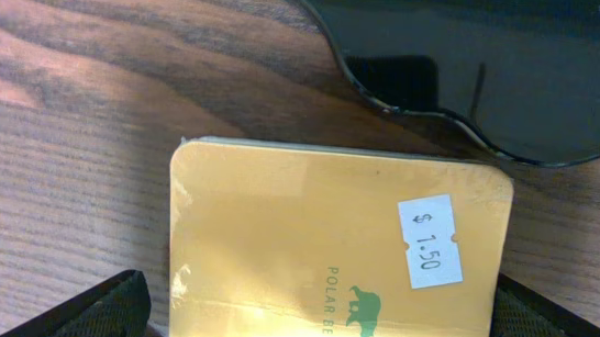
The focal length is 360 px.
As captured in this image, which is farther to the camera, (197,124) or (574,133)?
(197,124)

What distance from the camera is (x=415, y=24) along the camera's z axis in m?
0.07

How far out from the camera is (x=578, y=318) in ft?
0.22

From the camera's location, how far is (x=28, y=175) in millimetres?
105

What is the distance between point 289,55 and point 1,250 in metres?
0.11

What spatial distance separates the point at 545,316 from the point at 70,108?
125mm

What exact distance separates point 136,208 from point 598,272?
12.7 cm

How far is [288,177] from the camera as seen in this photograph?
0.08 m

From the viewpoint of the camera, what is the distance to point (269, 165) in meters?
0.08

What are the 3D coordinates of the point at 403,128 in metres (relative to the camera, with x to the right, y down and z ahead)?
(0.026, -0.010, 0.090)

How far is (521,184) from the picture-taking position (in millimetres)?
89

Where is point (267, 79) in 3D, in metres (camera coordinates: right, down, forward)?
(-0.008, -0.023, 0.092)

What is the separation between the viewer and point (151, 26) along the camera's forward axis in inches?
3.68

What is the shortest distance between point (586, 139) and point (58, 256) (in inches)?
5.51

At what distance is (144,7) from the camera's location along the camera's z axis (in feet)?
0.30

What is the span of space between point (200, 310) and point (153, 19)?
7.5 centimetres

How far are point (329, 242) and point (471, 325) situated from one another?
0.128 ft

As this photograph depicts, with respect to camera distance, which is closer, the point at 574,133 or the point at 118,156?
the point at 574,133

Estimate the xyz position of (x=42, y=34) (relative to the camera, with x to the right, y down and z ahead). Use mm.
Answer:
(-70, -36, 97)

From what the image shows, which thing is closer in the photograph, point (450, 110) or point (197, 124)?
point (450, 110)

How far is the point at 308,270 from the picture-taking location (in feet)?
0.28
